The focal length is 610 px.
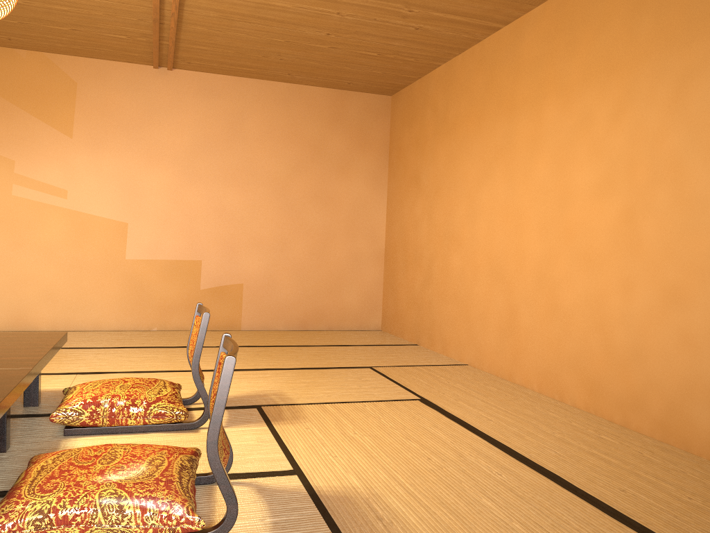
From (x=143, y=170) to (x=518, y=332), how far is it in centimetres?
378

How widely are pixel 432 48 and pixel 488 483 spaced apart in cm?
372

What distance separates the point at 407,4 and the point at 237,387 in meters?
2.72

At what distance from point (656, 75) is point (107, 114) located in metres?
4.64

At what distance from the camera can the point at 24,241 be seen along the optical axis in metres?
5.53

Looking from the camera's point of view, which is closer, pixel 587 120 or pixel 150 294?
pixel 587 120

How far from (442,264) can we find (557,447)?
262 cm

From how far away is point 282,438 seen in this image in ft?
9.06

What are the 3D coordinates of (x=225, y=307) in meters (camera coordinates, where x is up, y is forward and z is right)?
(-0.28, 6.12, -1.29)

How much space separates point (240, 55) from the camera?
5335 mm

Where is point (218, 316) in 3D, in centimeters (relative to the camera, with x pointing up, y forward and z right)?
(-38, 610, -135)

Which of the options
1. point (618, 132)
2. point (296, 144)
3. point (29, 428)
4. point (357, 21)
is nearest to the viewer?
point (29, 428)

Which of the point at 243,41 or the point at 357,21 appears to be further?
the point at 243,41

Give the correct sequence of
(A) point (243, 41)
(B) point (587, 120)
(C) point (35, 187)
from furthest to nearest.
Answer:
(C) point (35, 187) → (A) point (243, 41) → (B) point (587, 120)

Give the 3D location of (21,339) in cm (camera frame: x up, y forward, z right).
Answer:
(-30, 299, -162)

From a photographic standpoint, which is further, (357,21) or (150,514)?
(357,21)

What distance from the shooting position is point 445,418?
3.21m

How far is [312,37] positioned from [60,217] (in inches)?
111

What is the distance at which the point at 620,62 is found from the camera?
10.8ft

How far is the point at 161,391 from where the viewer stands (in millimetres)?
2931

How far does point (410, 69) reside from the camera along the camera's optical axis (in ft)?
18.1

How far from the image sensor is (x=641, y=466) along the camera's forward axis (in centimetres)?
259

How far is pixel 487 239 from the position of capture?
4.57 metres
